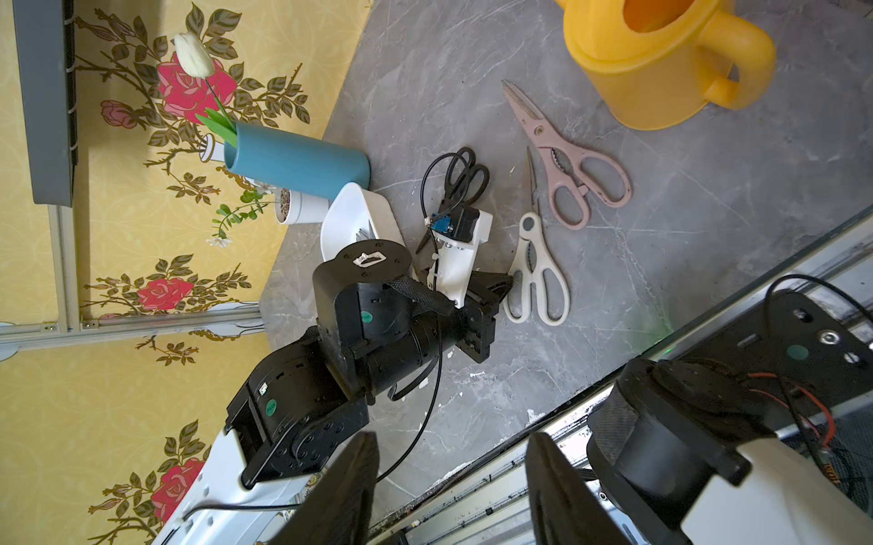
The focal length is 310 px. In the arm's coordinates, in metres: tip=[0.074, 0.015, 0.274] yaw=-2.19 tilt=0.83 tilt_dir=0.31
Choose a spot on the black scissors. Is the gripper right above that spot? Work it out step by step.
Black scissors: pixel (456, 188)
Spot straight below the gripper: (630, 328)
Offset right in the image ≈ -0.212 m
Offset up in the image ≈ 0.161 m
Image right, in the arm's axes = (cos(yaw), sin(yaw)) = (cos(-2.19), sin(-2.19)) = (-0.580, -0.814)
Image up, in the arm's axes = (-sin(yaw), cos(yaw)) = (0.814, -0.580)
Move = offset right × image right + offset up × image up = -0.212 × (-0.580, -0.814) + 0.161 × (0.814, -0.580) = (0.254, 0.079) m
New position = tip + move = (0.074, 0.015) + (0.254, 0.079) = (0.328, 0.094) m
Distance to move = √(0.254² + 0.079²) = 0.266 m
Lined up (within 0.02 m)? 0.266 ≥ 0.02, so no
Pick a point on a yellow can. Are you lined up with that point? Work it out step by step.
Yellow can: pixel (656, 52)
Spot straight below the gripper: (630, 328)
Offset right in the image ≈ 0.035 m
Offset up in the image ≈ 0.177 m
Image right, in the arm's axes = (cos(yaw), sin(yaw)) = (cos(-2.19), sin(-2.19)) = (-0.580, -0.814)
Image up, in the arm's axes = (-sin(yaw), cos(yaw)) = (0.814, -0.580)
Move = offset right × image right + offset up × image up = 0.035 × (-0.580, -0.814) + 0.177 × (0.814, -0.580) = (0.124, -0.131) m
New position = tip + move = (0.074, 0.015) + (0.124, -0.131) = (0.198, -0.116) m
Distance to move = √(0.124² + (-0.131)²) = 0.180 m
Lined up (within 0.02 m)? 0.180 ≥ 0.02, so no
